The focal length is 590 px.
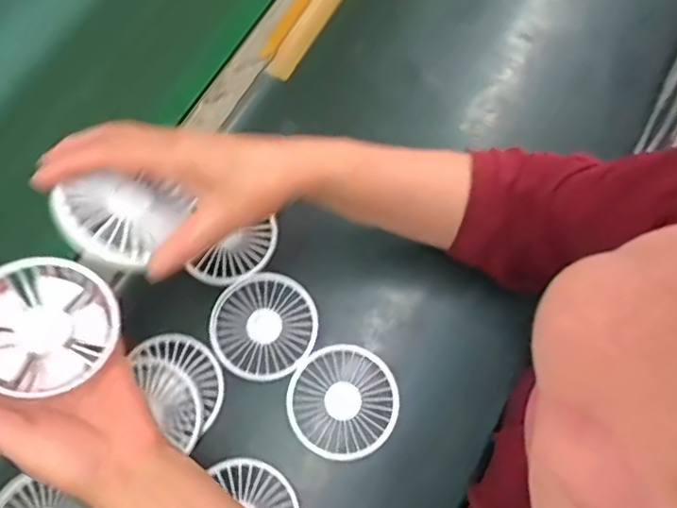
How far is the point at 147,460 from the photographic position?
1.217 ft

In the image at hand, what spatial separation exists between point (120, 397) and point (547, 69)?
486 mm

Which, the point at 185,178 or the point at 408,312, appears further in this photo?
the point at 408,312

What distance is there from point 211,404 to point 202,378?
2.3cm

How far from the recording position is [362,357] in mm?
490

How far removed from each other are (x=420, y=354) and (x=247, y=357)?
144 mm

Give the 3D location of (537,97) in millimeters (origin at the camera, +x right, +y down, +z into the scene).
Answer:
(196, -153, 575)

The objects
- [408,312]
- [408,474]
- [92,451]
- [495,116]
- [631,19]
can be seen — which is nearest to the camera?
[92,451]

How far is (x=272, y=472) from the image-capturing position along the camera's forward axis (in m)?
0.459

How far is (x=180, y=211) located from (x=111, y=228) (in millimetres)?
49

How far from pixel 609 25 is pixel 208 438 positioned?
1.943 ft

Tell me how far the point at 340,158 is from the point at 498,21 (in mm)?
317

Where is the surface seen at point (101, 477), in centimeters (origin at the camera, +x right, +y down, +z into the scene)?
(-14.4, 13.6, 35.6)

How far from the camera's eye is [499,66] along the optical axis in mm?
583

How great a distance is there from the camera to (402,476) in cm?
45.1

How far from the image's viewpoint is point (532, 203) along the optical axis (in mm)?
402

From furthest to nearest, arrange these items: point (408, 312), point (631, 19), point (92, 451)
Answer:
point (631, 19) → point (408, 312) → point (92, 451)

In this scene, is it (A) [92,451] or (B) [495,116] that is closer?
(A) [92,451]

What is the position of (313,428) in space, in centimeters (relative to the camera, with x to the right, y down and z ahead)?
(-2.1, 14.1, 47.2)

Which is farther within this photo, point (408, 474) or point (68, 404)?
point (408, 474)

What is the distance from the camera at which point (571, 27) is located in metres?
0.626

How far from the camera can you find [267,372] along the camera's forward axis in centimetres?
48.6

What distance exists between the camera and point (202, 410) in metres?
0.471
